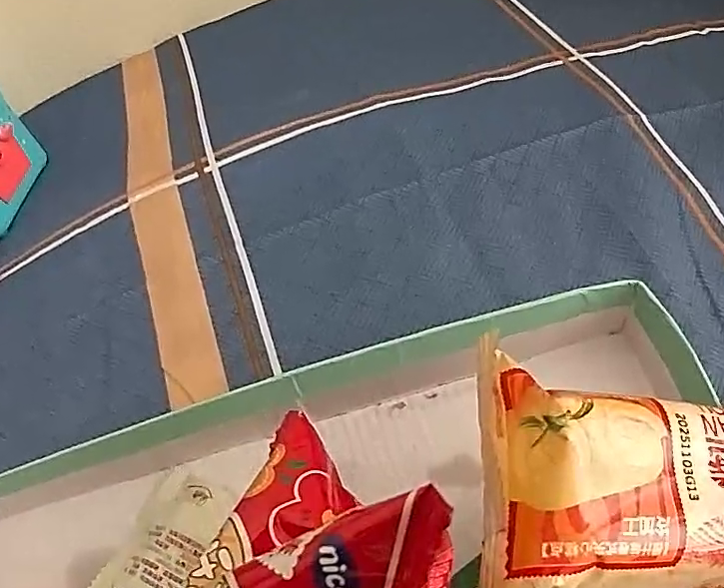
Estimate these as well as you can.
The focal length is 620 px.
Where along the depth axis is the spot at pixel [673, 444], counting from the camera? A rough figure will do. 123 millimetres
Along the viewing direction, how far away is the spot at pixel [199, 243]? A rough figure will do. 274 millimetres
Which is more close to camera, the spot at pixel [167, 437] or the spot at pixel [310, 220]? the spot at pixel [167, 437]
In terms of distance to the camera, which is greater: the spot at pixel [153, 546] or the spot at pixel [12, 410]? the spot at pixel [12, 410]
